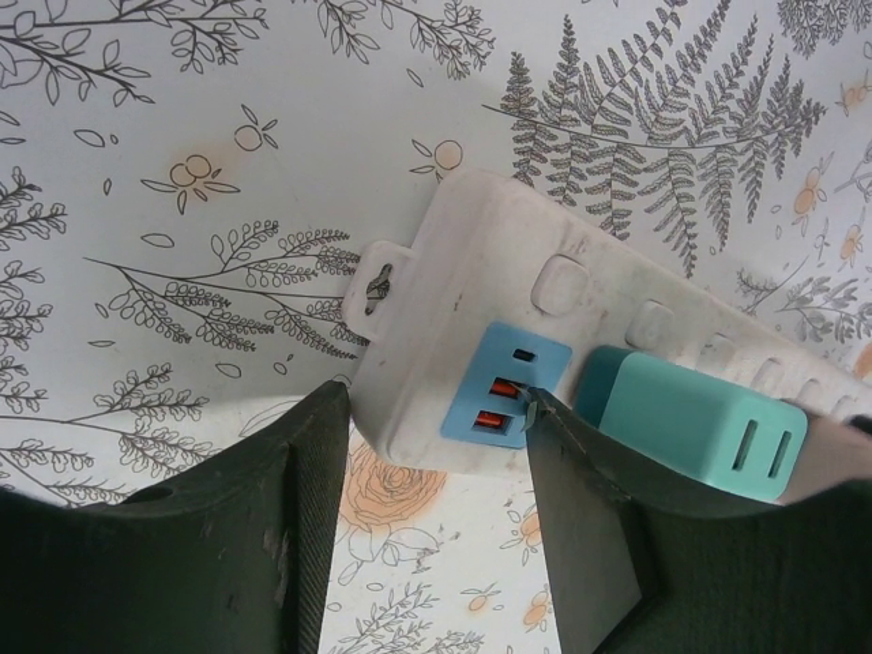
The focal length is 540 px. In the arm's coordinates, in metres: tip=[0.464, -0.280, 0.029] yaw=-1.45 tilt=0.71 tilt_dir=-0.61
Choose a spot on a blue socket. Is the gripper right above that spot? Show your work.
Blue socket: at (496, 388)
Spot straight below the gripper: (435, 395)
Error right in the picture ≈ 0.013 m
Error up in the picture ≈ 0.005 m
Picture right, in the arm's axes = (cos(yaw), sin(yaw)) = (cos(-1.45), sin(-1.45)) = (0.121, -0.993)
Picture up, in the arm's axes = (-sin(yaw), cos(yaw)) = (0.993, 0.121)
Move = error right × picture right + error up × picture up = 0.013 × (0.121, -0.993) + 0.005 × (0.993, 0.121) = (0.007, -0.012) m
New position = tip + move = (0.464, -0.280) + (0.007, -0.012) = (0.471, -0.292) m
Length of the move = √(0.007² + (-0.012)²) = 0.014 m
Lined up (within 0.02 m)? 0.014 < 0.02, so yes
